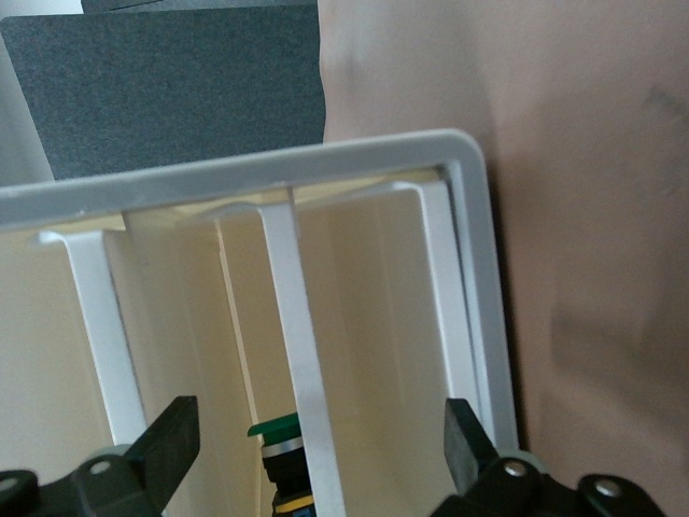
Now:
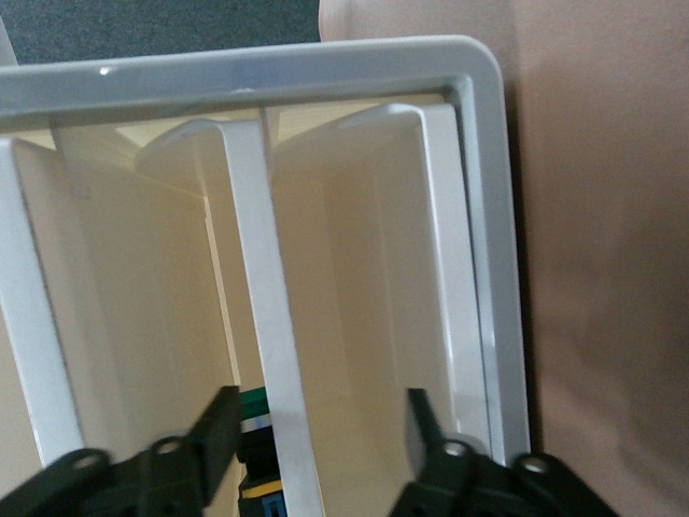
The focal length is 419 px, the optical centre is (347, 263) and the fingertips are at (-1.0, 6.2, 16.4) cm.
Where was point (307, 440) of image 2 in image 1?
[333, 458]
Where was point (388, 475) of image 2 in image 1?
[398, 487]
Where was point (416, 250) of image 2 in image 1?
[417, 290]
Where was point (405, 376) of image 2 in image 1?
[409, 391]
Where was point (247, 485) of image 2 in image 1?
[279, 501]
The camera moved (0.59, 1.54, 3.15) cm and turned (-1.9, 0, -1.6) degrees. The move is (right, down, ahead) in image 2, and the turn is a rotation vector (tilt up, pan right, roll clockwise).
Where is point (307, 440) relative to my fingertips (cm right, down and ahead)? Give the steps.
In image 1: (333, 458)
Lens distortion: small
Corrected for the turn = (333, 458) rotated by (1.9, 0, 1.6) degrees = (328, 441)
Parallax in x = 328 - 307 = 21 px
Pixels from centre = 328 - 347 = -19 px
Depth = (focal length × move right - pixels from centre × move ahead) / parallax = (419 × 0.59 - (-19) × 3.15) / 21 = (247.21 - (-59.85)) / 21 = 307.06 / 21 = 14.6 cm
Right of the camera = (x - centre x) × depth / focal length = (307 - 347) × 14.6 / 419 = -1.4 cm
Down from the camera = (y - centre y) × depth / focal length = (440 - 263) × 14.6 / 419 = 6.2 cm
From the fingertips = (right, down, depth) - fingertips = (-1.4, 6.2, 14.6) - (-1.0, 6.2, 16.4) = (-0.4, 0.0, -1.8) cm
Would closing now pinch that exact spot? yes
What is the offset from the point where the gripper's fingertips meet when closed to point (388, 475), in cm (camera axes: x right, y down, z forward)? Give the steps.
In image 1: (398, 487)
Lens distortion: small
Corrected for the turn = (398, 487) rotated by (1.9, 0, 1.6) degrees = (391, 471)
Parallax in y = 471 - 475 = -4 px, too small to triangulate
Depth by eye ≈ 34.0 cm
Right of the camera ≈ 3.3 cm
Down from the camera ≈ 17.4 cm
From the fingertips = (right, down, depth) - fingertips = (3.3, 17.4, 34.0) - (-1.0, 6.2, 16.4) = (4.3, 11.2, 17.6) cm
Would closing now pinch that exact spot? no
